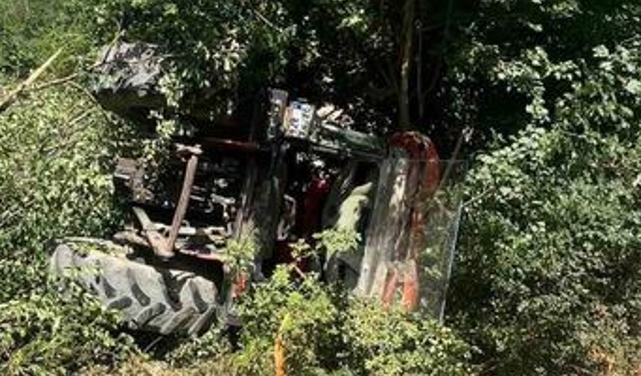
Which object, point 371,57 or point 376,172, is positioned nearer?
point 376,172

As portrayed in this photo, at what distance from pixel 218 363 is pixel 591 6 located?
3746 millimetres

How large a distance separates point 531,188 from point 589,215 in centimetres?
40

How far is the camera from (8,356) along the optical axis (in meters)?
4.44

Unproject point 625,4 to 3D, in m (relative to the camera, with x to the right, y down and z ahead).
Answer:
(2.24, -1.36, 6.31)

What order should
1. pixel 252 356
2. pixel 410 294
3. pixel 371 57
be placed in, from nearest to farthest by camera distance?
pixel 252 356, pixel 410 294, pixel 371 57

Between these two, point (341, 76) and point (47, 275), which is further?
point (341, 76)

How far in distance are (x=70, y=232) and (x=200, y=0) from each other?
188cm

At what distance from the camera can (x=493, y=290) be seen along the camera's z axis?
17.7 ft

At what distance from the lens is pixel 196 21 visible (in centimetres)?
577

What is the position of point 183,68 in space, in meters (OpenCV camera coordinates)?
(-0.98, -0.85, 5.75)

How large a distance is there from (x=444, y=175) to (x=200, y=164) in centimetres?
179

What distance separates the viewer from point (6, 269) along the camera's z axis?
4.82 metres

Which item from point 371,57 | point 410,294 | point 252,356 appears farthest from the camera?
point 371,57

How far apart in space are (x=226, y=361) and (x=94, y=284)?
3.13 ft

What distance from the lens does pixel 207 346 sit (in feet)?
17.2

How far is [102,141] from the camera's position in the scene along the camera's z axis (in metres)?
5.95

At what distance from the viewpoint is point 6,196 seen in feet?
16.5

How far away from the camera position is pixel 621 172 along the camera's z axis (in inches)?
228

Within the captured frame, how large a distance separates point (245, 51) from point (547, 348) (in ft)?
9.47

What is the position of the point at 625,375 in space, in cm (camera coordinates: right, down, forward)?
(219, 136, 612)

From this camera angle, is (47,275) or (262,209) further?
(262,209)

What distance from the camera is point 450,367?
190 inches
